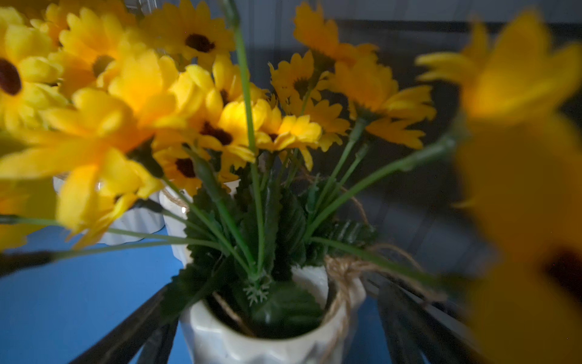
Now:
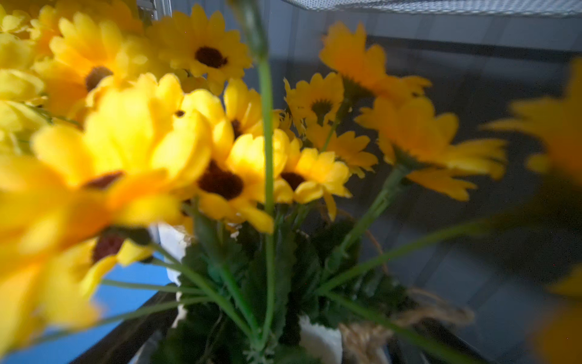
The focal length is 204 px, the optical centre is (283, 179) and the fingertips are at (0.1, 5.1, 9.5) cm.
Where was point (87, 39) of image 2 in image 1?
[92, 31]
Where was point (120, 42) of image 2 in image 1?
[121, 32]
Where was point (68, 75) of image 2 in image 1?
[77, 63]
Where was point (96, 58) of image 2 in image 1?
[100, 48]
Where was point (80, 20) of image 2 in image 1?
[85, 14]
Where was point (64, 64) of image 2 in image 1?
[73, 54]
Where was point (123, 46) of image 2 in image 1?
[124, 35]
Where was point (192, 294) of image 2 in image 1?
[197, 238]
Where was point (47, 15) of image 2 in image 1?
[53, 12]
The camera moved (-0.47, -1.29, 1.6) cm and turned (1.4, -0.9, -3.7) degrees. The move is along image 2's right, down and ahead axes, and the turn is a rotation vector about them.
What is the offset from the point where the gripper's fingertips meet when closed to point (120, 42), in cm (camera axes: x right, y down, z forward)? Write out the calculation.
Same point in image 1: (121, 32)
Lens distortion: small, but non-square pixels can throw off triangulation
Estimated depth ≈ 10.4 cm
Right of the camera ≈ -8.3 cm
Down from the camera ≈ -6.5 cm
From the fingertips = (right, down, depth) − fingertips = (-8.3, -6.5, 10.4) − (0.1, 5.1, 9.5) = (-8.4, -11.6, 0.9) cm
Would closing now pinch that exact spot? no
